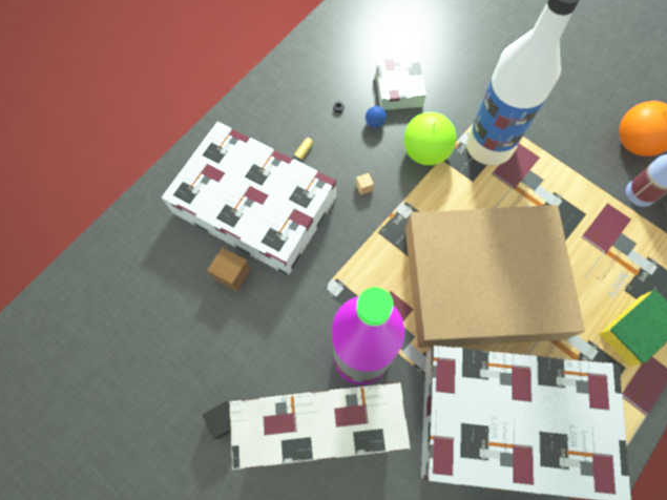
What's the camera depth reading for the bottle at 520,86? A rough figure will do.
About 642 mm.

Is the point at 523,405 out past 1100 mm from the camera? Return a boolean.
False

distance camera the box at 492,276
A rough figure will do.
About 691 mm.

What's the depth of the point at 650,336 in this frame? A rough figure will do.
About 686 mm.

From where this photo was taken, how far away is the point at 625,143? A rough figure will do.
About 797 mm.

